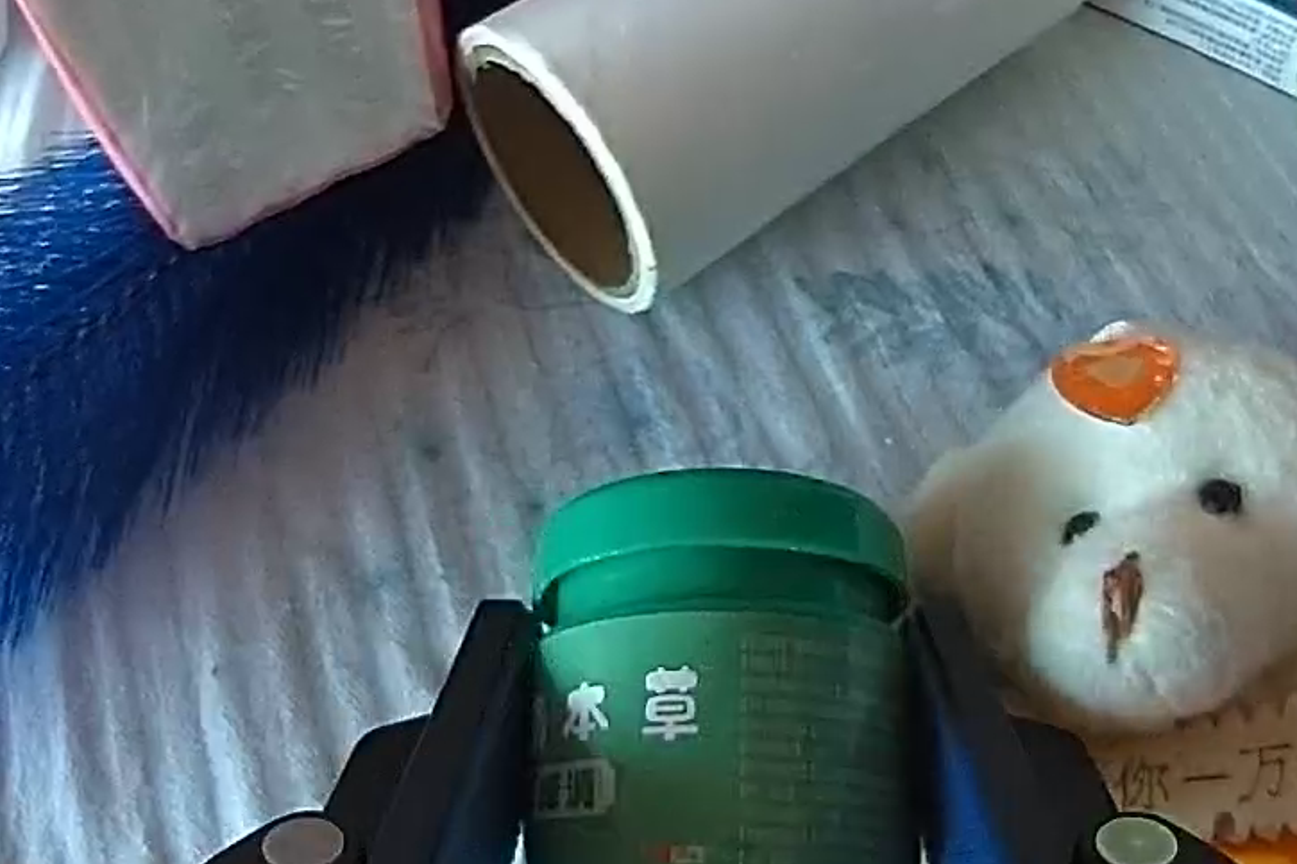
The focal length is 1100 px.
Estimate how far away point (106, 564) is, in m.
0.144
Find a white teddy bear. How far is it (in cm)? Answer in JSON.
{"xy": [1176, 539], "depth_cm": 10.4}
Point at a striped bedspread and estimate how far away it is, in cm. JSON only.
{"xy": [0, 764], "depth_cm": 12.6}
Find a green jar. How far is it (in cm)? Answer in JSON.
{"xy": [723, 700], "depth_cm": 9.6}
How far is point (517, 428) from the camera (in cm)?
15.7
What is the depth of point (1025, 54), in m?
0.199
